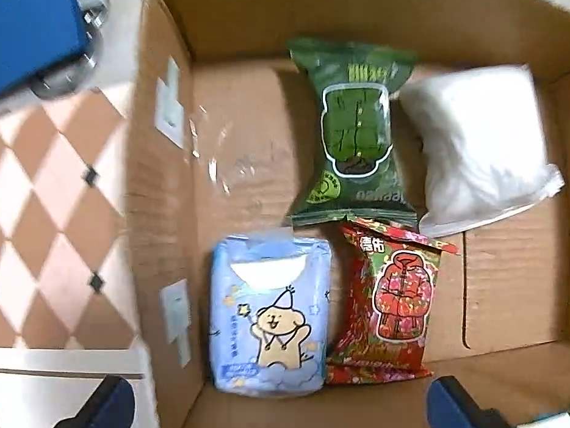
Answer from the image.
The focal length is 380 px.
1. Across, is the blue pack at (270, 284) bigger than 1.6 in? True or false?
true
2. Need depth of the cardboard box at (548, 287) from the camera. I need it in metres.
Somewhere near 0.263 m.
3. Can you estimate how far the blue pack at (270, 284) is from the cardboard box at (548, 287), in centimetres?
That's roughly 24.1 cm.
